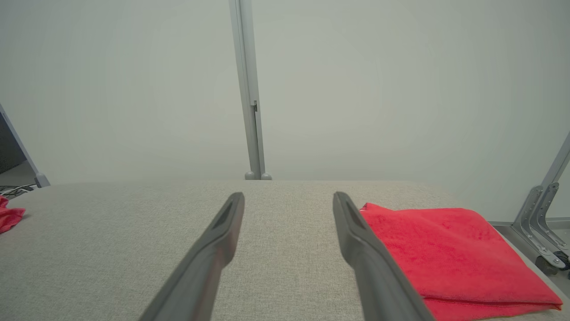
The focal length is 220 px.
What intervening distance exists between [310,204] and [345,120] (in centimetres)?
41.2

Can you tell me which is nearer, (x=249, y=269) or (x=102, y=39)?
(x=249, y=269)

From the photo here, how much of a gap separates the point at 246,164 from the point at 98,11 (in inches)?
26.02

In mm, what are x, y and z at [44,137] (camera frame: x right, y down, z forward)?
(-985, -161, 874)

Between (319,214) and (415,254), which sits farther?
(319,214)

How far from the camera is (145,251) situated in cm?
31.8

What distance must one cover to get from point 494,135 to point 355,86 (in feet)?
1.576

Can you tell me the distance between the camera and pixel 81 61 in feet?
2.368

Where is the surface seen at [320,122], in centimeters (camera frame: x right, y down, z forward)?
(12.6, -18.0, 72.9)

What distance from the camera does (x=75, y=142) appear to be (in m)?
0.872

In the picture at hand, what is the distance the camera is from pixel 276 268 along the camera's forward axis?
0.285 metres

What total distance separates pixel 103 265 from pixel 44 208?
300mm

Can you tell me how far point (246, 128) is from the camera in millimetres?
783

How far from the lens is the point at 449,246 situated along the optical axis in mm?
270

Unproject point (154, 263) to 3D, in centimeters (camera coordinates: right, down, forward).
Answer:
(-17.5, 11.8, 29.9)

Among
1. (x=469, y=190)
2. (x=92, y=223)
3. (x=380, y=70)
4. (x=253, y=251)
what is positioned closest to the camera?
(x=253, y=251)

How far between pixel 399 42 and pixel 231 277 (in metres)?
0.712

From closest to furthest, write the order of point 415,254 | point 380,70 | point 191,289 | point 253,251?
point 191,289 < point 415,254 < point 253,251 < point 380,70

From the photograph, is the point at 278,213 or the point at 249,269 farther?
the point at 278,213

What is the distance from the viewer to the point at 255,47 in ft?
2.127

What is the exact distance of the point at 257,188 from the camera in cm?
49.0

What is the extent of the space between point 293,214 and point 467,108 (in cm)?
66.8

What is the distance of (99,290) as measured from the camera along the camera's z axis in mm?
265
